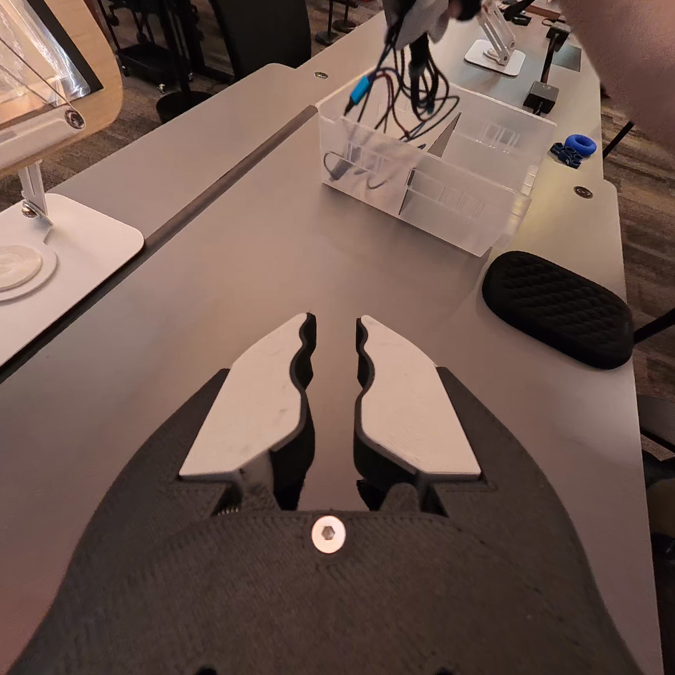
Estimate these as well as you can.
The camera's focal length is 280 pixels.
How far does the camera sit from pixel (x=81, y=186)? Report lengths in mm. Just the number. 376
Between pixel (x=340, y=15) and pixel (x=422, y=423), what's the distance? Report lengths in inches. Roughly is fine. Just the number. 172
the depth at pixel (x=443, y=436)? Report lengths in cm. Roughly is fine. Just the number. 7
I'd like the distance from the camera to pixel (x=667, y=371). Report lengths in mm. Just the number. 1240
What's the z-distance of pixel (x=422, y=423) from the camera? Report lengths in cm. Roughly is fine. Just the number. 7
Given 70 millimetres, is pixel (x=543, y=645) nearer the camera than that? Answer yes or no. Yes.
